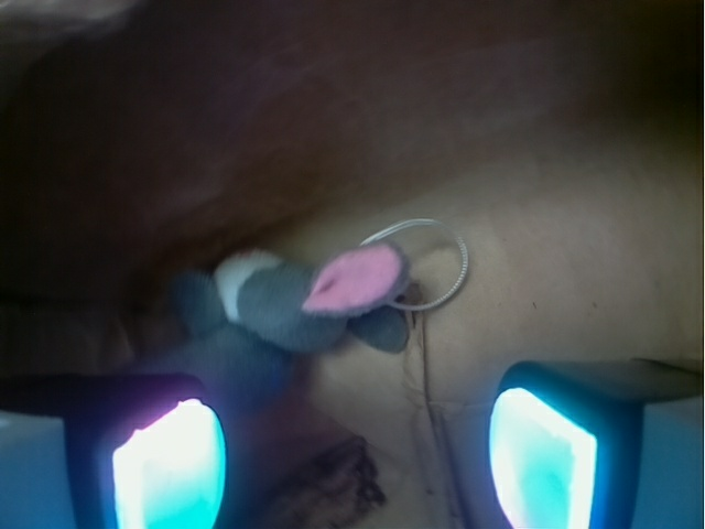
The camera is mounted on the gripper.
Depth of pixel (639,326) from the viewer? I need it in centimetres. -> Approximately 9.6 centimetres.
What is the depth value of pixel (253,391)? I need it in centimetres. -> About 10.0 centimetres.
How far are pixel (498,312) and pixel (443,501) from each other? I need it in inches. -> roughly 2.4 inches
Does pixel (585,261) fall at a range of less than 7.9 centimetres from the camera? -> No
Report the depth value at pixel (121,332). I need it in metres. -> 0.114 metres from the camera.
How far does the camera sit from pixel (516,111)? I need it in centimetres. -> Depth: 9.8 centimetres.
